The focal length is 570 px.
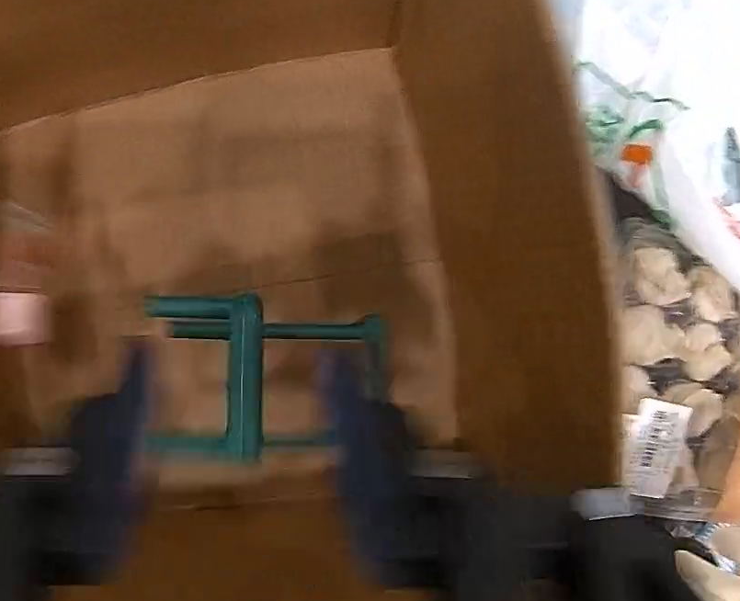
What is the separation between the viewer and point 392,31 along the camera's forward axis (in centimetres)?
25.5

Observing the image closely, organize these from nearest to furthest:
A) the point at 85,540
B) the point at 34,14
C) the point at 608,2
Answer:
the point at 85,540
the point at 34,14
the point at 608,2

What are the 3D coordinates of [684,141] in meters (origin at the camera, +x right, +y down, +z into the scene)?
(0.165, -0.071, 0.248)

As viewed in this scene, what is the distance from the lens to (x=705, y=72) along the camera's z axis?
251 millimetres

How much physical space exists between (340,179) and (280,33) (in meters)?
0.08

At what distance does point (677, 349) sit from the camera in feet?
0.91

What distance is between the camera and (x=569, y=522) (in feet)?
0.26

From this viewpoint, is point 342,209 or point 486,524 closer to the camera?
point 486,524

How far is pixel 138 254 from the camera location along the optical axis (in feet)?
0.92

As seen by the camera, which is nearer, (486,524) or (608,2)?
(486,524)

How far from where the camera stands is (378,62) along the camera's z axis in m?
0.27

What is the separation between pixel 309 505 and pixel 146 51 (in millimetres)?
244

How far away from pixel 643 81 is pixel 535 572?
0.27m

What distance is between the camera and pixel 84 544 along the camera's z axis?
66 mm

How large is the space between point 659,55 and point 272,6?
0.21m

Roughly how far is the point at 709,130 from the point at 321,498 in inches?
10.99

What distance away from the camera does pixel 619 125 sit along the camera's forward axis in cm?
26.3

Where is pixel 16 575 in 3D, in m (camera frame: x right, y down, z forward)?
(-0.038, 0.035, 0.051)

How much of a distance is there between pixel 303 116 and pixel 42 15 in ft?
0.46

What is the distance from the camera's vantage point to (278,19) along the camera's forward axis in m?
0.22

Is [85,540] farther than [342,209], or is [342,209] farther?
[342,209]

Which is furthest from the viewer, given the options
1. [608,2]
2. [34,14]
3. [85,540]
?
[608,2]

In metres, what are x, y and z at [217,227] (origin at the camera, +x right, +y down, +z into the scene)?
(-0.078, -0.037, 0.282)
